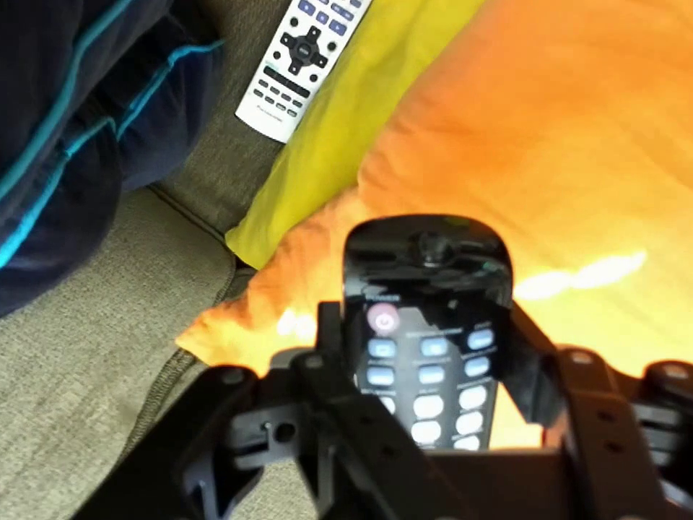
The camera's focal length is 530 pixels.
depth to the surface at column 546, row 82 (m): 0.238
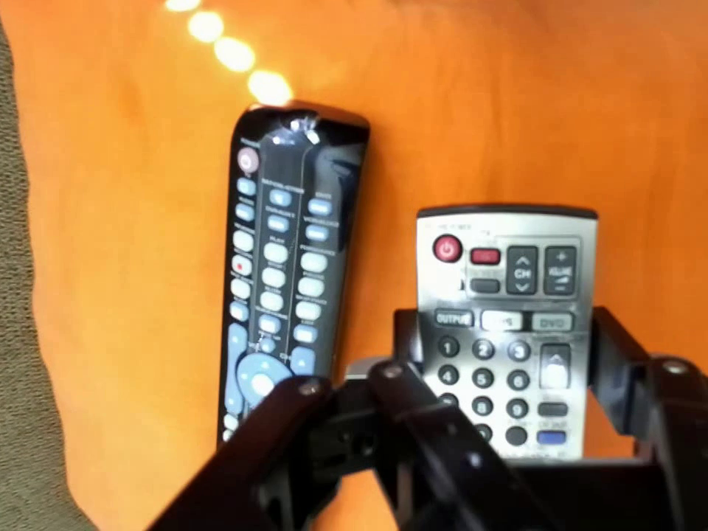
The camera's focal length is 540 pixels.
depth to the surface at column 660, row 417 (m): 0.093
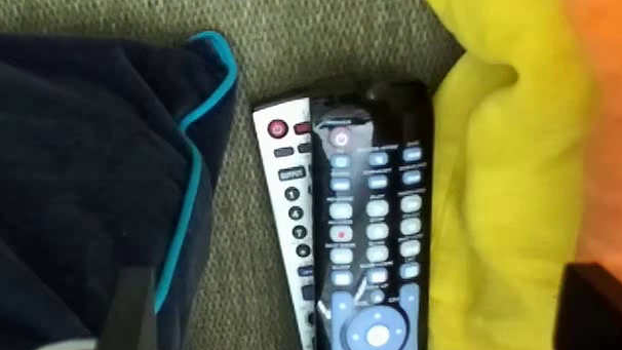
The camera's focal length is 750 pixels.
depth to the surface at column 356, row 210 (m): 0.298
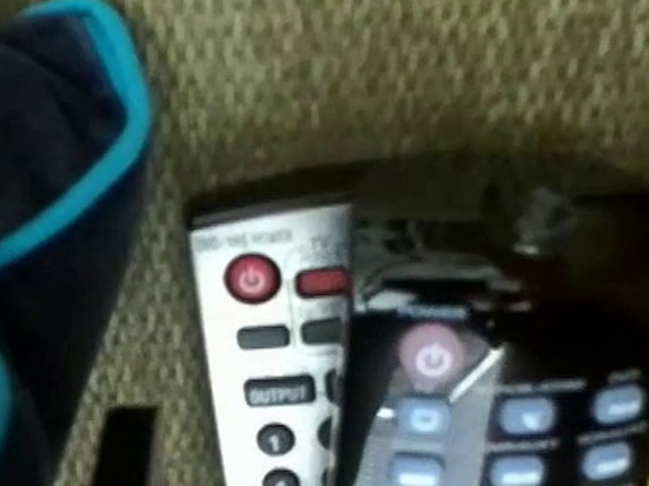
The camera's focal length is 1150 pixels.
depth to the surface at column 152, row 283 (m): 0.189
